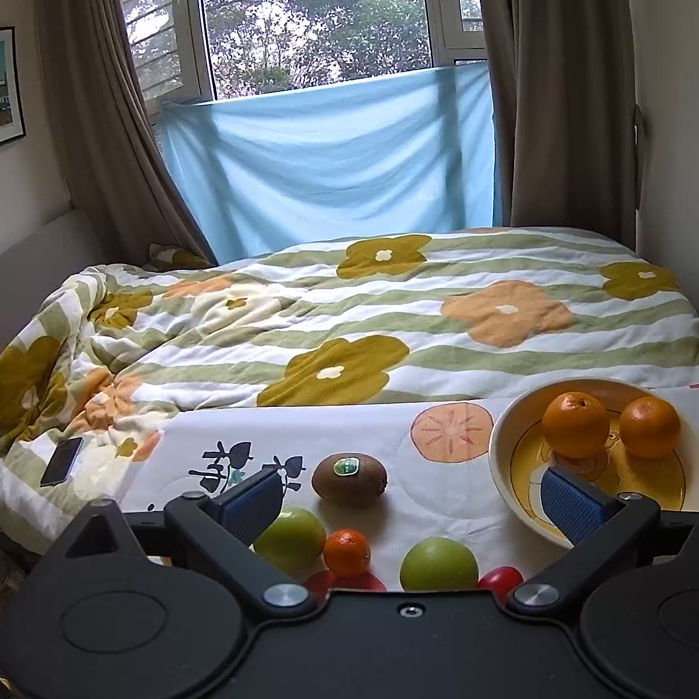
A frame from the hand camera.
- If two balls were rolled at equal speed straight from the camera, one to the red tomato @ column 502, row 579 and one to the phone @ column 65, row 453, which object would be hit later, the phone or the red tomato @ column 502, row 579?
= the phone
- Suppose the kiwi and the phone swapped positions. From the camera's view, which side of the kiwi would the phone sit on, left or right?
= right
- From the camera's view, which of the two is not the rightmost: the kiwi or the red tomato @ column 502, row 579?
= the kiwi
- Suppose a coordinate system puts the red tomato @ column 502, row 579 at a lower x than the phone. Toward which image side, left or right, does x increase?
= left
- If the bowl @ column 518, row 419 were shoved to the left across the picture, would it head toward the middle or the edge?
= the middle
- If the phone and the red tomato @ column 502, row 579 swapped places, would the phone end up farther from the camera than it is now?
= no
